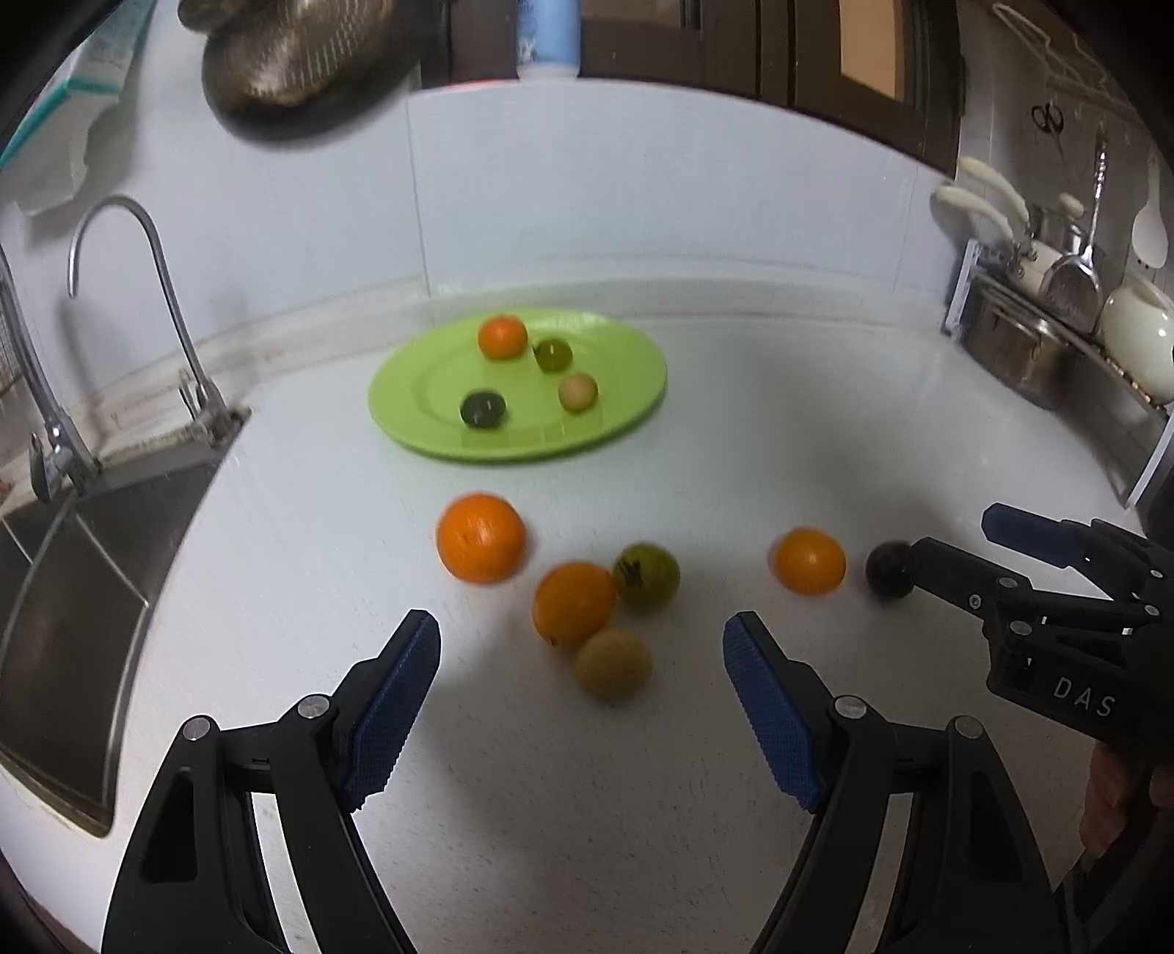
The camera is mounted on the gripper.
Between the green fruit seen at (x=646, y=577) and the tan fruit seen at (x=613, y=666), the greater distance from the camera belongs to the green fruit.
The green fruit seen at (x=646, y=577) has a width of 0.028 metres.
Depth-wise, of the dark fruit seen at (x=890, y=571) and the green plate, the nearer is the dark fruit.
